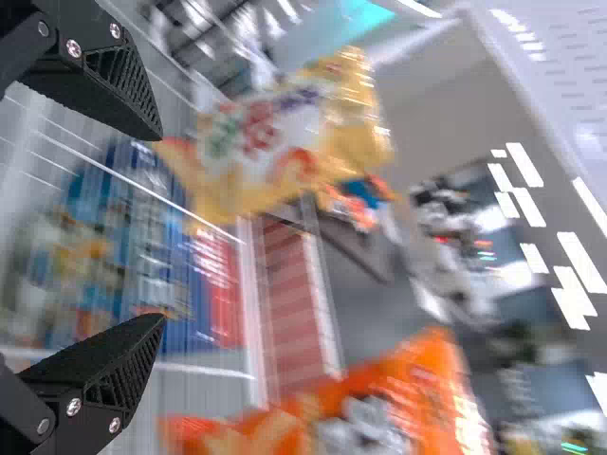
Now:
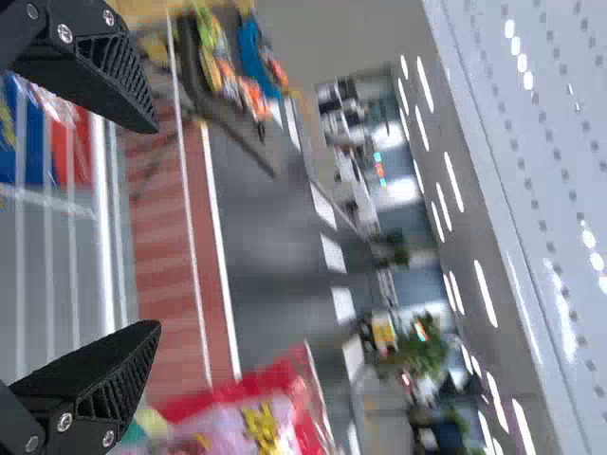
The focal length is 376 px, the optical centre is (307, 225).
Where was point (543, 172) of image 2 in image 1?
out of view
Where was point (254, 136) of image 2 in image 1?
[359, 244]
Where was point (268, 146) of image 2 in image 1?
[372, 253]
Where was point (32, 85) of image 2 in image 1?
[195, 258]
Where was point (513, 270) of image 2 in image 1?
out of view
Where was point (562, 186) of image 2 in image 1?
out of view
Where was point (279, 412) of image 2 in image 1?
out of view
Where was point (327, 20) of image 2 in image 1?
[415, 127]
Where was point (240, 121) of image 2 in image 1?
[344, 234]
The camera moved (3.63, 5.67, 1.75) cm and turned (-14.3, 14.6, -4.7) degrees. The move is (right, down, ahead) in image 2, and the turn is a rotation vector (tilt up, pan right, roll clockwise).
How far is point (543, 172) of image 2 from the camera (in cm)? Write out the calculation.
Match in image 1: out of view, so can't triangulate
Depth by eye ≈ 27.2 cm
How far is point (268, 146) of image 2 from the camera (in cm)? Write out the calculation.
Match in image 1: (372, 253)
Lens distortion: small
Corrected for the turn = (372, 253) rotated by (14.3, -14.6, 4.7) degrees = (277, 160)
Parallax in y = 160 − 146 = 14 px
Pixels from centre = 160 − 225 = -65 px
Depth = (focal length × move down − pixels from centre × move ahead) ÷ parallax = (376 × 5.67 − (-65) × 1.75) ÷ 14 = (2131.92 − (-113.75)) ÷ 14 = 2245.67 ÷ 14 = 160.4 cm
